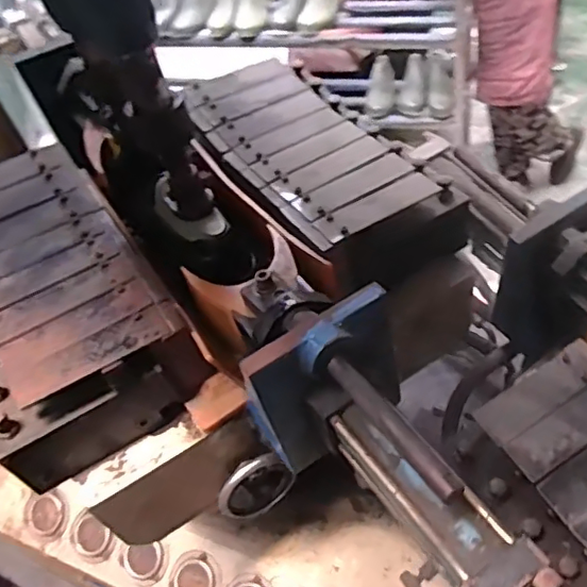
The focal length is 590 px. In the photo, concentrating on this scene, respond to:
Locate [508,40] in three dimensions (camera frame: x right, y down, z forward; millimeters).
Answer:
(735, -840, 2014)

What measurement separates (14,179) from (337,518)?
0.641 m

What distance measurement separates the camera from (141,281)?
0.673m

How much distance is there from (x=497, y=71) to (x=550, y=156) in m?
0.601

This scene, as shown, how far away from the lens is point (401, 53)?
2178mm

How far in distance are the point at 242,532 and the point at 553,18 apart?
193.4 cm

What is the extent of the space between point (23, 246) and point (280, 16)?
1.469m

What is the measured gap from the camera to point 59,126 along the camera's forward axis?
3.038 feet

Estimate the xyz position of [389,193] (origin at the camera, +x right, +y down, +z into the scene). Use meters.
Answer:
(0.118, -0.115, 0.708)

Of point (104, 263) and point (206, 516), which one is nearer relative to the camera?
point (104, 263)

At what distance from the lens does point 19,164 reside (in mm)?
858

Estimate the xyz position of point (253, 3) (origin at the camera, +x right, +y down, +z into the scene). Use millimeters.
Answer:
(-105, -935, 2138)

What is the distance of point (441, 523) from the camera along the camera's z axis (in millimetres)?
433

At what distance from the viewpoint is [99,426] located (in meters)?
0.642

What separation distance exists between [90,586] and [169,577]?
11.08 inches

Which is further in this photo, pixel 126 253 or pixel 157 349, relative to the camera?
pixel 126 253

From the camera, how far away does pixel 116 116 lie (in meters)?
0.821

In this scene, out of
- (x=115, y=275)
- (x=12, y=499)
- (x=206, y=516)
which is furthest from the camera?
(x=12, y=499)

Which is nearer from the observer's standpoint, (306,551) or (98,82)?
(98,82)

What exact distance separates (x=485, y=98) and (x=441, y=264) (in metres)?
1.625

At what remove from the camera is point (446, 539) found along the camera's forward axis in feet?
1.390

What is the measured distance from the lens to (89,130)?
88.2 centimetres

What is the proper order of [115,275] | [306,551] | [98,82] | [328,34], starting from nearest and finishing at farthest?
[115,275], [98,82], [306,551], [328,34]
